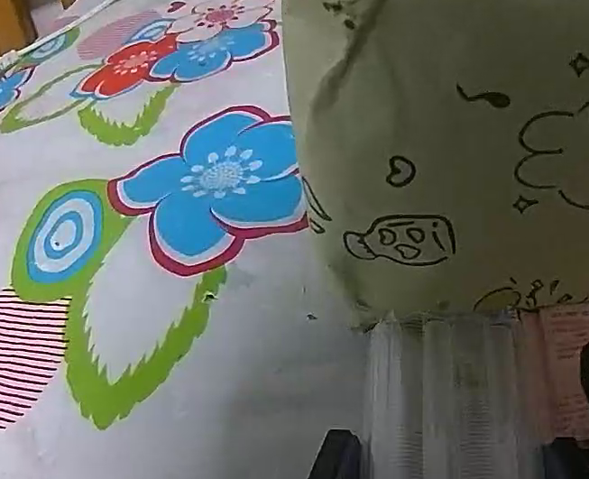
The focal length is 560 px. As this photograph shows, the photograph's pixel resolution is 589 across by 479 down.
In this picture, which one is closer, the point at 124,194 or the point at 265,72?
the point at 124,194

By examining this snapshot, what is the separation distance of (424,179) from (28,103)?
0.292 m

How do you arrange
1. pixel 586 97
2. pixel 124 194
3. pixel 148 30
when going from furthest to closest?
pixel 148 30 → pixel 124 194 → pixel 586 97

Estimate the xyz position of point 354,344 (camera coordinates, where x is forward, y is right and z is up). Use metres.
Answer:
(0.147, 0.016, -0.028)

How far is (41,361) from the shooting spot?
0.166m

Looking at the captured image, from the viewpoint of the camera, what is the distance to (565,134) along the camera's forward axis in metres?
0.090

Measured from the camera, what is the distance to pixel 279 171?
206 millimetres

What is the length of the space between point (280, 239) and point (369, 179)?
0.080m

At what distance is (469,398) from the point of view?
0.418ft

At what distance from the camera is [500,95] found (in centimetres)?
8.5

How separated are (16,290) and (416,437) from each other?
6.09 inches

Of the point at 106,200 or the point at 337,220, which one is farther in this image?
the point at 106,200

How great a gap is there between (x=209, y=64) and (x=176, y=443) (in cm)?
20.7

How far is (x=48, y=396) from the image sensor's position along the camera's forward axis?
15.6 cm

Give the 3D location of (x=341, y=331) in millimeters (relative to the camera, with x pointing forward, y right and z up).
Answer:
(151, 13, -25)

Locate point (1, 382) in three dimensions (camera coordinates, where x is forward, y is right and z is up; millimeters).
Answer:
(163, -101, -42)

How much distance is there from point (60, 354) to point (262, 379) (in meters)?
0.071

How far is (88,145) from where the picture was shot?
0.821 ft

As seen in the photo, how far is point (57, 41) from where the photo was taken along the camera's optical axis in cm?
37.9

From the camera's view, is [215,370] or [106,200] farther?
[106,200]

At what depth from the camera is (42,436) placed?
0.480 ft

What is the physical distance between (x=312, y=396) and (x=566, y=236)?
0.074 metres

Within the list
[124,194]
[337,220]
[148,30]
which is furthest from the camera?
[148,30]
